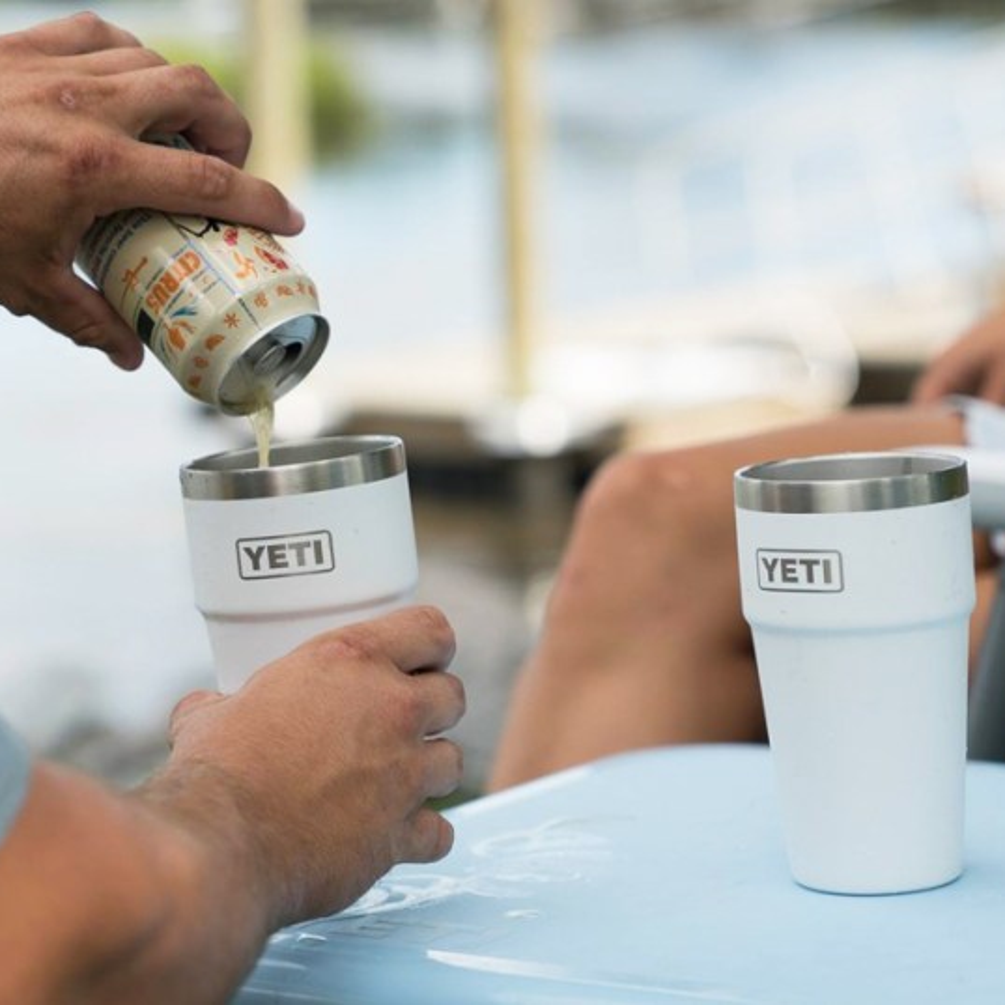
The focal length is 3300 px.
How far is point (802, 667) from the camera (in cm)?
123.2
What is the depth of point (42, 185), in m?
1.348
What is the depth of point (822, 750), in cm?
124.5
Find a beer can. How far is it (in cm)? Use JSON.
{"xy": [210, 303], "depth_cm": 128.7}
